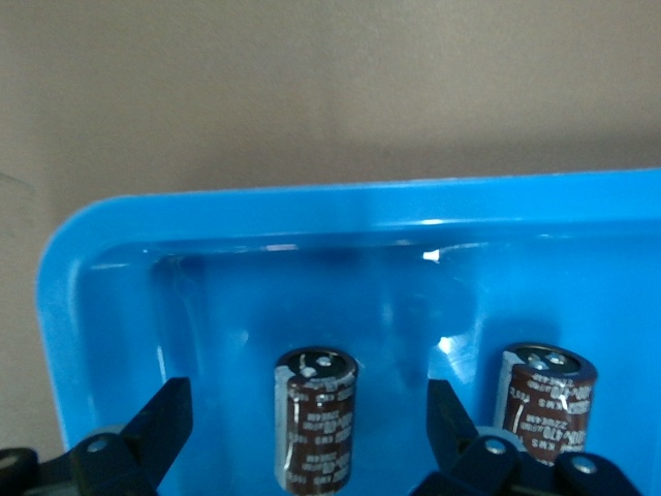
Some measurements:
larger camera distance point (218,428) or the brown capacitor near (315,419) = point (218,428)
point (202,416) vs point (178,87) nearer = point (178,87)
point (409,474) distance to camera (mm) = 170
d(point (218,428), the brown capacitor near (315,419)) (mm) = 58
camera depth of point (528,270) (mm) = 149
